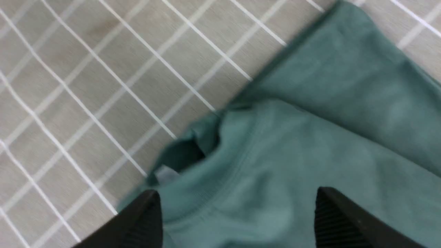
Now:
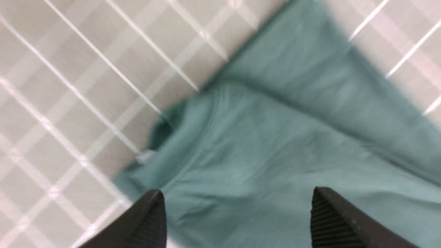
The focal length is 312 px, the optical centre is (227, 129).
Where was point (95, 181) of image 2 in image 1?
[102, 208]
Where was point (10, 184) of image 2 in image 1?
[24, 210]
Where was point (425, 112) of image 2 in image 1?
out of view
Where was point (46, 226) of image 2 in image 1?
out of view
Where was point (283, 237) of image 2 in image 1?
out of view
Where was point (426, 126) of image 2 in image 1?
out of view
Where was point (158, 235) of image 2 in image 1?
on the gripper
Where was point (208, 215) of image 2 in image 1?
out of view
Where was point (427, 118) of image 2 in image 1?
out of view
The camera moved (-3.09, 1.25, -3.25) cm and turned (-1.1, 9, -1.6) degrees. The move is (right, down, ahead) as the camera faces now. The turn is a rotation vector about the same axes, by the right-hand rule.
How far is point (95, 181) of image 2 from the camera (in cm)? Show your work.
Same point in image 1: (102, 208)
Lens distortion: small
Without the rotation = (102, 208) rotated by (1.1, -9, 1.6) degrees = (39, 203)
Shift in x = 39 - 95 = -56 px
Pixels from centre = 39 - 227 = -188 px
Depth = (focal length · move right - pixels from centre · move ahead) / shift = (312 · (-3.09) - (-188) · (-3.25)) / (-56) = (-964.08 - 611) / (-56) = -1575.08 / (-56) = 28.1 cm
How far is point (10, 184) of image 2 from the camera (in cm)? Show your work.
Same point in image 1: (24, 210)
Lens distortion: small
Without the rotation = (24, 210) rotated by (1.1, -9, 1.6) degrees = (-56, 206)
Shift in x = -56 - 10 = -66 px
Pixels from centre = -56 - 227 = -283 px
Depth = (focal length · move right - pixels from centre · move ahead) / shift = (312 · (-3.09) - (-283) · (-3.25)) / (-66) = (-964.08 - 919.75) / (-66) = -1883.83 / (-66) = 28.5 cm
